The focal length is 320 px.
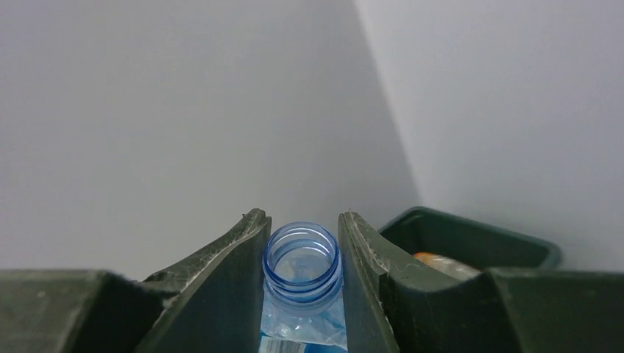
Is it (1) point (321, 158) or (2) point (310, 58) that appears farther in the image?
(1) point (321, 158)

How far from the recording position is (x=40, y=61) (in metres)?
0.445

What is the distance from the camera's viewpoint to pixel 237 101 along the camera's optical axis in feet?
1.859

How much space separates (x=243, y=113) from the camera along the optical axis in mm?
575

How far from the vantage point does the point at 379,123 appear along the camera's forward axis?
2.228 ft

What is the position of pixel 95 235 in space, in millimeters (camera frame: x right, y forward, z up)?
(-360, 530, -100)

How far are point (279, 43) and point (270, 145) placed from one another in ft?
0.602

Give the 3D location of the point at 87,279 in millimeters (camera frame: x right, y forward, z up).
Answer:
(-23, 33, -11)

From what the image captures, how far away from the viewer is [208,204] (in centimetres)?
58.4

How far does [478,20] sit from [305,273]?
436mm

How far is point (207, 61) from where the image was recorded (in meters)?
0.535

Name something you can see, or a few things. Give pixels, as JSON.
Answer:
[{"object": "clear blue-tinted bottle", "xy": [302, 276]}]

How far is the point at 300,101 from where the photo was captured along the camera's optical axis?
607mm

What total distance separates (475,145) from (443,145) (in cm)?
7.9

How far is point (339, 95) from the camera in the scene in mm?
635

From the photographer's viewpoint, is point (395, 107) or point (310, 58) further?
point (395, 107)

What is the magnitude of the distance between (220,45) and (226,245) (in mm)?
520

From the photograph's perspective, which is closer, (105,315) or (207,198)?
(105,315)
